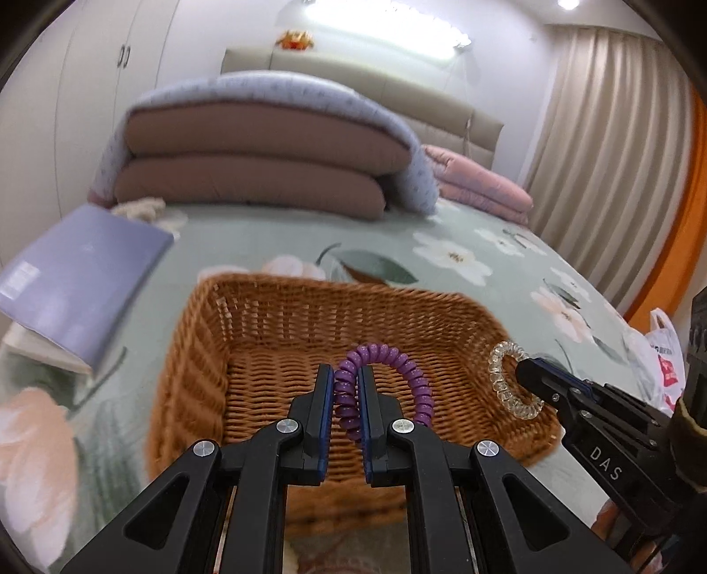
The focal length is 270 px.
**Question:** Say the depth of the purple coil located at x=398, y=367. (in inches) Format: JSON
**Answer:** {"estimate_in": 5.5}

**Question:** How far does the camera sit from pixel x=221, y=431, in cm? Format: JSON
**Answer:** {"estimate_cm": 16.0}

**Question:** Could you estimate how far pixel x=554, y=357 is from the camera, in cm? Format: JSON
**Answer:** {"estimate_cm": 34.7}

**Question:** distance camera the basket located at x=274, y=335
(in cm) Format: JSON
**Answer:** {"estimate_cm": 23.6}

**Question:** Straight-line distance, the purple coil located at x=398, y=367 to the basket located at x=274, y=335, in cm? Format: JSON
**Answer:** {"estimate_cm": 13.4}

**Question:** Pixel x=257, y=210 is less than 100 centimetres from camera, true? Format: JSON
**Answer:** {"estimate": true}

